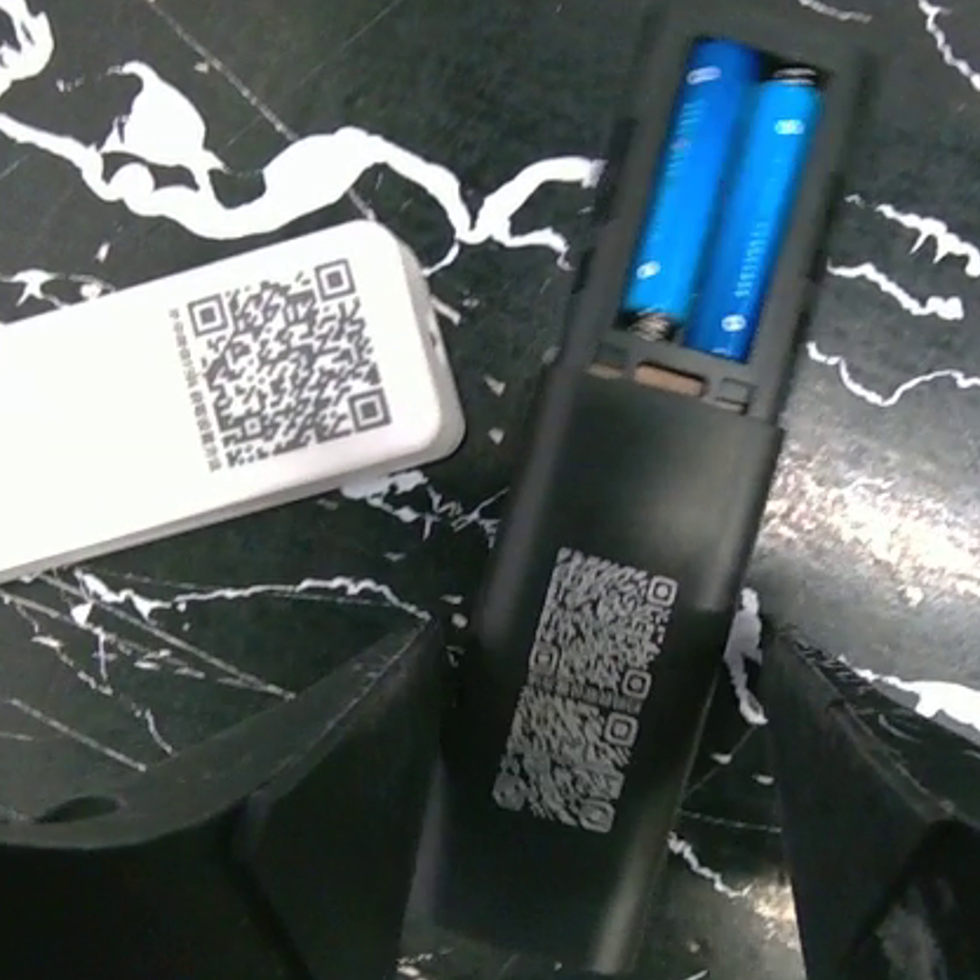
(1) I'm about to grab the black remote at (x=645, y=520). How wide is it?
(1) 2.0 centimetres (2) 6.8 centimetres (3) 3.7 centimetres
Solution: (3)
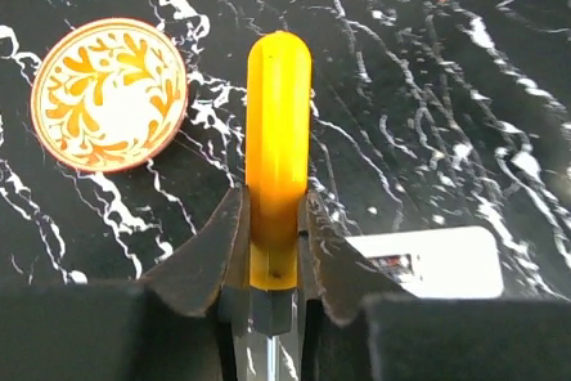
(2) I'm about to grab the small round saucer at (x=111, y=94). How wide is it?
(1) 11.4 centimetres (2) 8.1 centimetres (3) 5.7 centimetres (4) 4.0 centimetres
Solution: (1)
